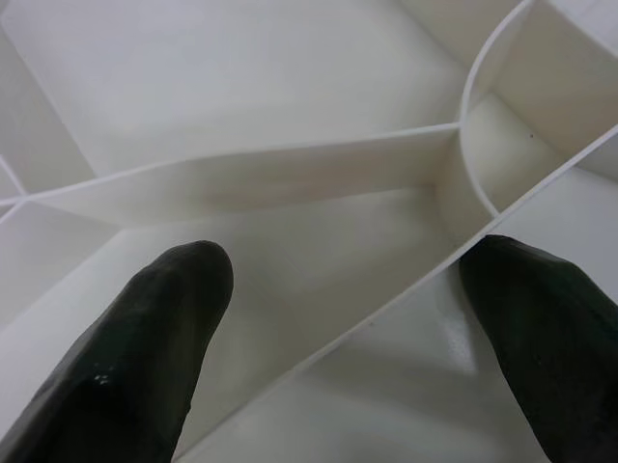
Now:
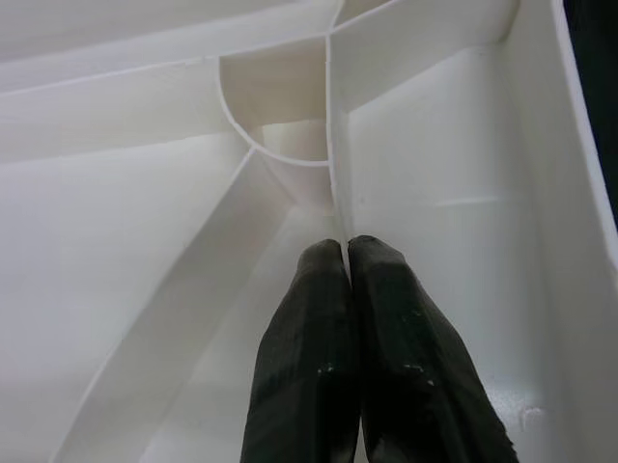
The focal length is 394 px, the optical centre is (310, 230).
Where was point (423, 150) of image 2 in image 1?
out of view
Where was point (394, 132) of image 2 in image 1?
out of view
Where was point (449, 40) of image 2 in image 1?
out of view
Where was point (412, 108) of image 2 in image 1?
out of view
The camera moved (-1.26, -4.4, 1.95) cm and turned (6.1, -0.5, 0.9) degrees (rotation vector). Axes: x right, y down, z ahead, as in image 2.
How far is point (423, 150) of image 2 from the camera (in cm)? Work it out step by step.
Match in image 1: out of view, so can't triangulate
Estimated depth ≈ 12.2 cm
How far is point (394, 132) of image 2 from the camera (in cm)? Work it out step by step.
Match in image 1: out of view, so can't triangulate
Estimated depth ≈ 12.7 cm
